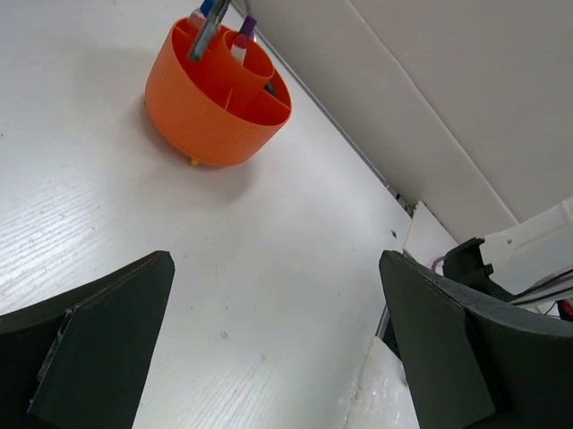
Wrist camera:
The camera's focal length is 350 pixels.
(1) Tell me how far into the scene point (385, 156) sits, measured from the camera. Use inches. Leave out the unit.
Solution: 28.8
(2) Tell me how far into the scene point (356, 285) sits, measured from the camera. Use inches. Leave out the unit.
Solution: 19.0
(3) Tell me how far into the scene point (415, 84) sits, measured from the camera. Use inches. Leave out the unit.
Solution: 25.1
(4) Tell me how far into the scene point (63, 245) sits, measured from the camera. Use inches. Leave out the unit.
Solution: 10.7
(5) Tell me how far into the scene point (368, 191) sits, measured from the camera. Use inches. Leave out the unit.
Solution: 25.0
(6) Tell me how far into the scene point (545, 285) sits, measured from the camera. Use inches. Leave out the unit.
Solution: 15.7
